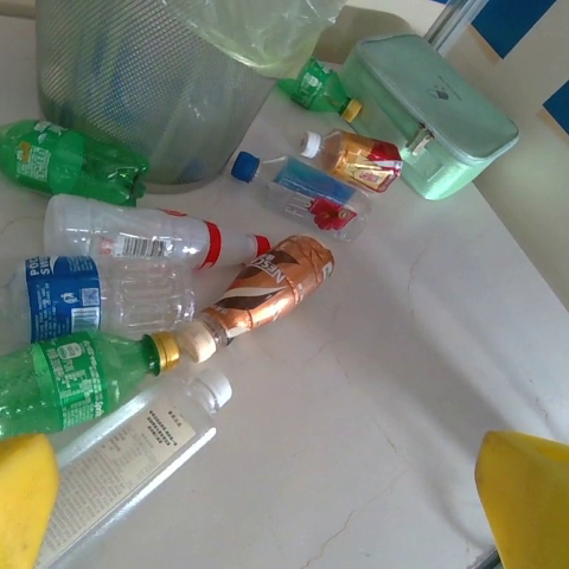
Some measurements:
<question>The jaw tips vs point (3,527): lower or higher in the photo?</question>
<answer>higher</answer>
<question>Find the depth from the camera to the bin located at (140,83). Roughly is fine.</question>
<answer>36 centimetres</answer>
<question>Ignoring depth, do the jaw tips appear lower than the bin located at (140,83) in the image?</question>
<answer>yes</answer>
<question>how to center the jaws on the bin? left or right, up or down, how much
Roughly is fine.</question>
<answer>left by 10 centimetres, then up by 6 centimetres</answer>
